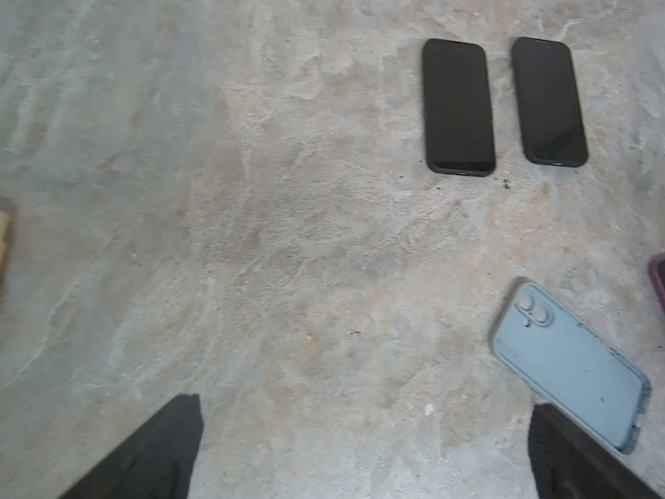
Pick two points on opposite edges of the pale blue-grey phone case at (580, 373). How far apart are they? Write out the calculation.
Real size: about 15.6 cm
Edges: (502, 310), (640, 422)
Apparent size = sqrt((640 - 502)^2 + (422 - 310)^2) = 178 px
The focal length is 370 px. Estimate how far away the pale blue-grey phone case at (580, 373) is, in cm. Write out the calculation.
Depth = focal length * real size / apparent size = 370 * 15.6 / 178 = 32.4 cm
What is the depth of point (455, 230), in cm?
36.5
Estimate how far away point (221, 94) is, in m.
0.365
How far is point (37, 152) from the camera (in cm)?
31.8
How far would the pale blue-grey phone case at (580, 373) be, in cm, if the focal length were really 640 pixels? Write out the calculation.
Depth = focal length * real size / apparent size = 640 * 15.6 / 178 = 56.1 cm
